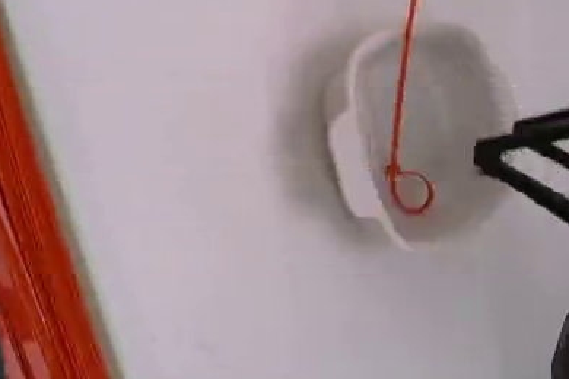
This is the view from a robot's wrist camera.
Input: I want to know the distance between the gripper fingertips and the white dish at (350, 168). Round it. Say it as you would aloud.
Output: twenty-three centimetres
